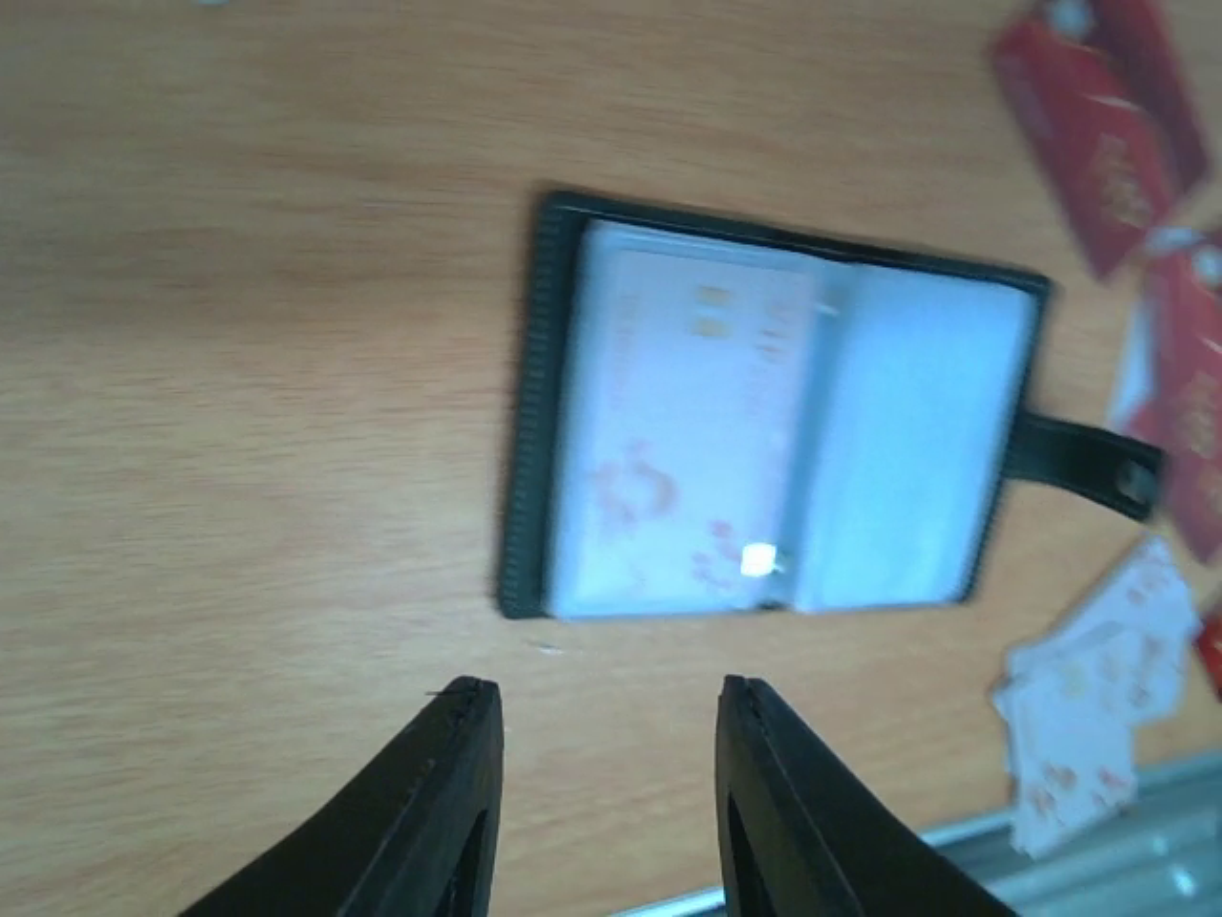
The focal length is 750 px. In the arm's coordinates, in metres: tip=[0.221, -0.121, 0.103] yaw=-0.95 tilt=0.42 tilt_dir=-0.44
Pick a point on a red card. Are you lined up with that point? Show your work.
Red card: pixel (1089, 71)
Where the gripper would land: (470, 499)
Offset right in the image ≈ 0.175 m
Offset up in the image ≈ 0.109 m
Image right, in the arm's axes = (cos(yaw), sin(yaw)) = (cos(-0.95), sin(-0.95)) = (0.582, -0.813)
Image up, in the arm's axes = (-sin(yaw), cos(yaw)) = (0.813, 0.582)
Move = offset right · image right + offset up · image up = 0.175 · (0.582, -0.813) + 0.109 · (0.813, 0.582) = (0.190, -0.079) m
Target = tip + move = (0.221, -0.121) + (0.190, -0.079) = (0.411, -0.200) m
Distance to move = √(0.190² + (-0.079)²) = 0.206 m
Lined up (within 0.02 m)? 0.206 ≥ 0.02, so no
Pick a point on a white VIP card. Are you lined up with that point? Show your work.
White VIP card: pixel (694, 329)
Where the gripper would land: (470, 499)
Offset right in the image ≈ 0.052 m
Offset up in the image ≈ 0.040 m
Image right, in the arm's axes = (cos(yaw), sin(yaw)) = (cos(-0.95), sin(-0.95)) = (0.582, -0.813)
Image up, in the arm's axes = (-sin(yaw), cos(yaw)) = (0.813, 0.582)
Move = offset right · image right + offset up · image up = 0.052 · (0.582, -0.813) + 0.040 · (0.813, 0.582) = (0.063, -0.019) m
Target = tip + move = (0.221, -0.121) + (0.063, -0.019) = (0.284, -0.140) m
Distance to move = √(0.063² + (-0.019)²) = 0.066 m
Lined up (within 0.02 m)? 0.066 ≥ 0.02, so no
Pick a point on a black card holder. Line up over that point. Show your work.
Black card holder: pixel (1110, 469)
Where the gripper would land: (470, 499)
Offset right in the image ≈ 0.173 m
Offset up in the image ≈ 0.001 m
Image right, in the arm's axes = (cos(yaw), sin(yaw)) = (cos(-0.95), sin(-0.95)) = (0.582, -0.813)
Image up, in the arm's axes = (-sin(yaw), cos(yaw)) = (0.813, 0.582)
Move = offset right · image right + offset up · image up = 0.173 · (0.582, -0.813) + 0.001 · (0.813, 0.582) = (0.101, -0.140) m
Target = tip + move = (0.221, -0.121) + (0.101, -0.140) = (0.322, -0.261) m
Distance to move = √(0.101² + (-0.140)²) = 0.173 m
Lined up already (within 0.02 m)? 0.173 ≥ 0.02, so no
